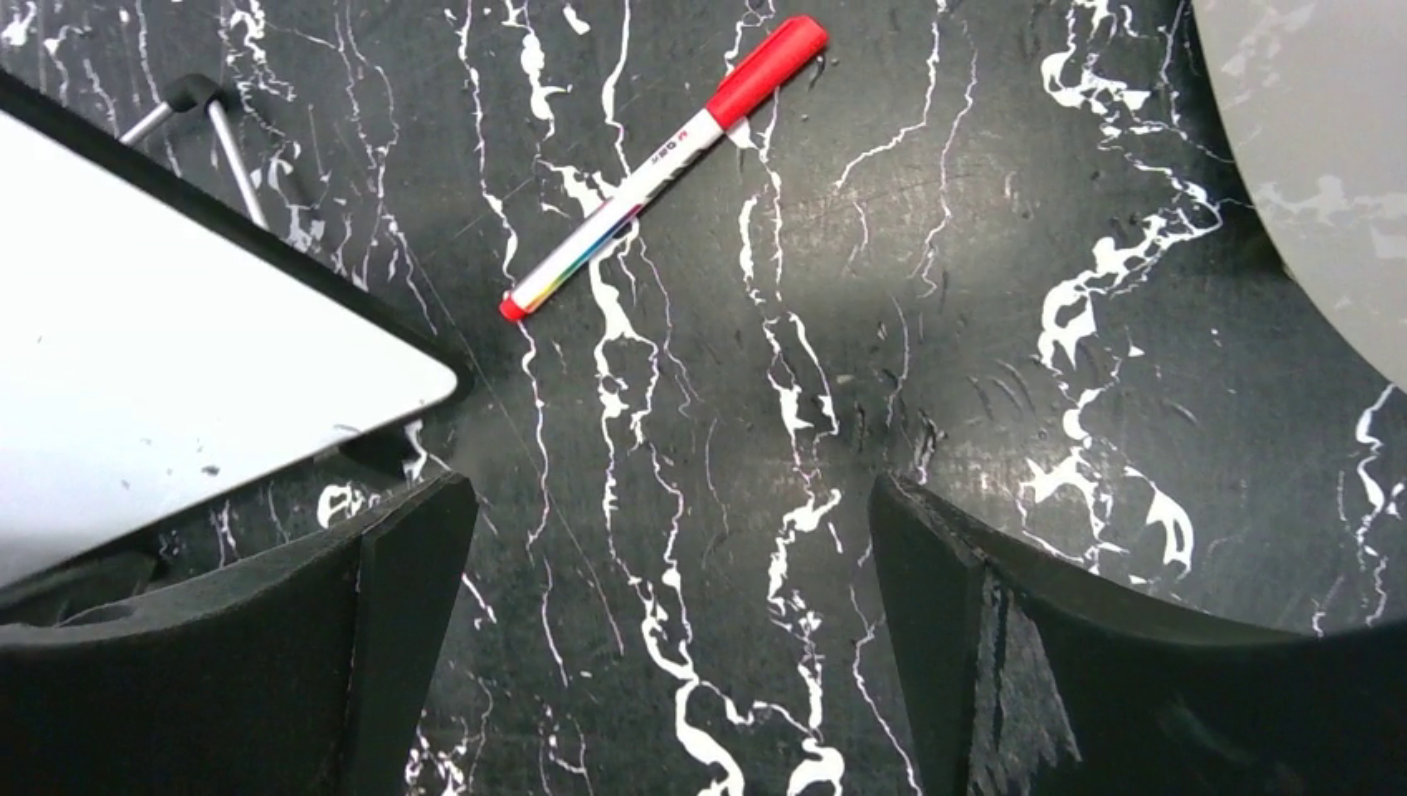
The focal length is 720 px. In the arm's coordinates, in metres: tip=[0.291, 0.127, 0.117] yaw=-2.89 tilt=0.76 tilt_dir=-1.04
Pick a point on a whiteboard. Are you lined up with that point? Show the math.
Whiteboard: pixel (193, 372)
Going straight down, the gripper lands at: (756, 411)
Gap right in the image ≈ -0.146 m
Gap up in the image ≈ 0.020 m
Image right, in the arm's axes = (cos(yaw), sin(yaw)) = (cos(-2.89), sin(-2.89)) = (-0.969, -0.249)
Image up, in the arm's axes = (-sin(yaw), cos(yaw)) = (0.249, -0.969)
Move = gap right · image right + gap up · image up = -0.146 · (-0.969, -0.249) + 0.020 · (0.249, -0.969) = (0.146, 0.017) m
Target = tip + move = (0.291, 0.127) + (0.146, 0.017) = (0.437, 0.144) m
Length of the move = √(0.146² + 0.017²) = 0.147 m
Lined up (within 0.02 m)? 0.147 ≥ 0.02, so no
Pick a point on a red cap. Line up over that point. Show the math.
Red cap: pixel (783, 53)
Going straight down, the gripper lands at: (756, 411)
Gap right in the image ≈ 0.011 m
Gap up in the image ≈ 0.114 m
Image right, in the arm's axes = (cos(yaw), sin(yaw)) = (cos(-2.89), sin(-2.89)) = (-0.969, -0.249)
Image up, in the arm's axes = (-sin(yaw), cos(yaw)) = (0.249, -0.969)
Move = gap right · image right + gap up · image up = 0.011 · (-0.969, -0.249) + 0.114 · (0.249, -0.969) = (0.018, -0.113) m
Target = tip + move = (0.291, 0.127) + (0.018, -0.113) = (0.309, 0.014) m
Length of the move = √(0.018² + (-0.113)²) = 0.114 m
Already lined up (within 0.02 m)? 0.114 ≥ 0.02, so no
